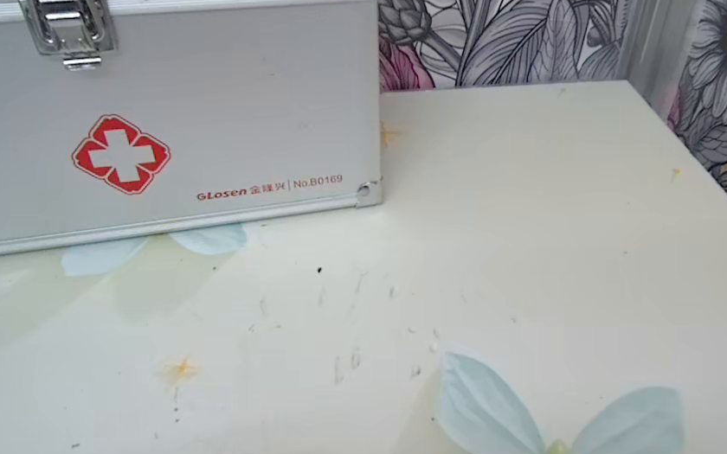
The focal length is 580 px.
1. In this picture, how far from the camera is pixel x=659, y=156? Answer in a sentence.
Pixel x=659, y=156 sits 374 millimetres from the camera.
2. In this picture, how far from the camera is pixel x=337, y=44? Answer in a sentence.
Pixel x=337, y=44 sits 281 millimetres from the camera.
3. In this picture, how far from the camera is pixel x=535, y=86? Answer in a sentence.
Pixel x=535, y=86 sits 448 millimetres from the camera.
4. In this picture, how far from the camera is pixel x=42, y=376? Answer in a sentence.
Pixel x=42, y=376 sits 265 millimetres from the camera.
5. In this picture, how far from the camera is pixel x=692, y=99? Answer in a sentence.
Pixel x=692, y=99 sits 426 millimetres from the camera.
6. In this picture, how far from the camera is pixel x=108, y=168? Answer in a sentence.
Pixel x=108, y=168 sits 300 millimetres from the camera.
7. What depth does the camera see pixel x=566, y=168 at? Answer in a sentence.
The distance from the camera to pixel x=566, y=168 comes out to 366 millimetres.
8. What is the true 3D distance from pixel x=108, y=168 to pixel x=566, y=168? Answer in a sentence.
Taking depth into account, pixel x=108, y=168 and pixel x=566, y=168 are 263 millimetres apart.
